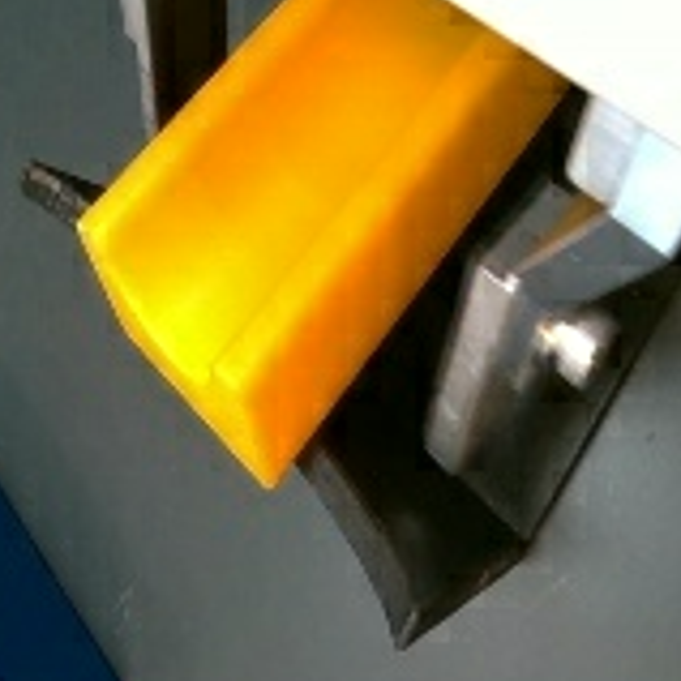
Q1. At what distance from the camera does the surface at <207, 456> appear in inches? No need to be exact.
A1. 9 in

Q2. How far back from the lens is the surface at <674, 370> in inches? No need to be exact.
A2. 6 in

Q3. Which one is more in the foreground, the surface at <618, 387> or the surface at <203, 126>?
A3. the surface at <203, 126>

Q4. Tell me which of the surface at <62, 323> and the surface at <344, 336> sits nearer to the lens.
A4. the surface at <344, 336>

